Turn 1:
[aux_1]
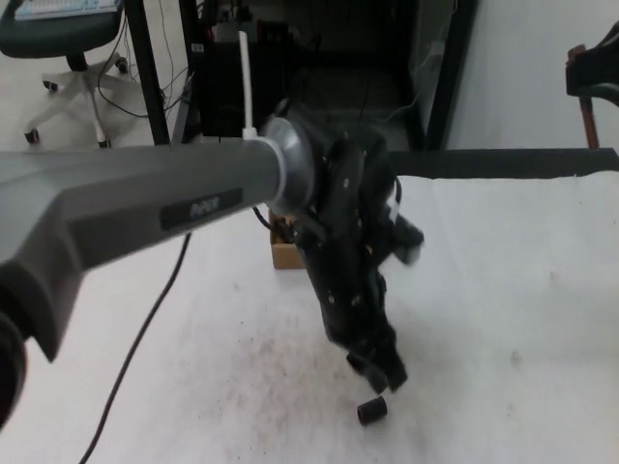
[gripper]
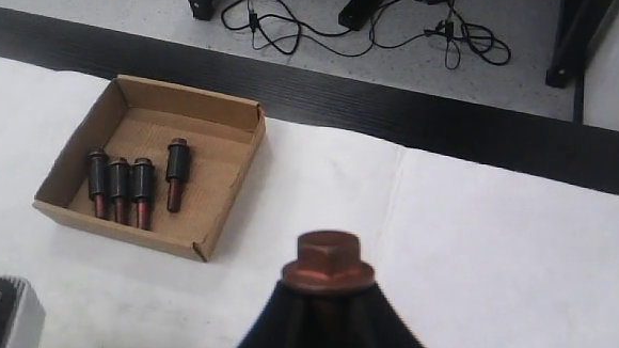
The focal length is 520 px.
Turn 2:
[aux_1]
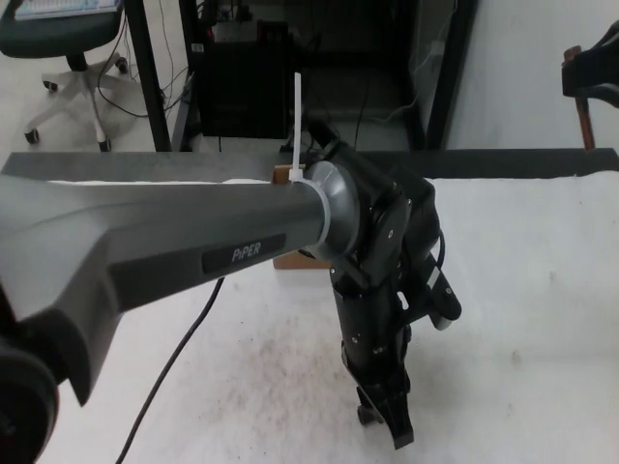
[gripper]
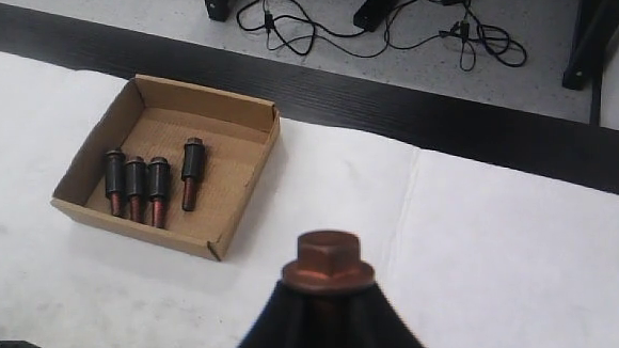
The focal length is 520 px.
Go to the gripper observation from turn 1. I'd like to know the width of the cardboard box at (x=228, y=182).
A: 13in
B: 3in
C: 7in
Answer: C
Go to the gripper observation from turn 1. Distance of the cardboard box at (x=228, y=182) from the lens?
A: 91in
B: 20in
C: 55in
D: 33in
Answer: B
